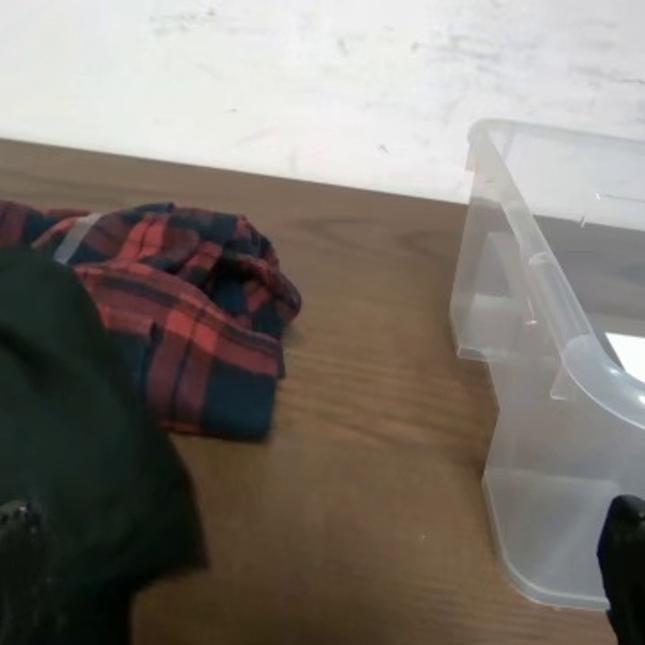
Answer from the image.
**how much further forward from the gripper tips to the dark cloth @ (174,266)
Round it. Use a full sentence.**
The forward offset of the dark cloth @ (174,266) from the gripper's fingertips along the tool axis is 0.24 m.

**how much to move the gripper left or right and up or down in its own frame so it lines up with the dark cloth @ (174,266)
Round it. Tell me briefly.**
Shift 0.08 m left and 0.05 m down.

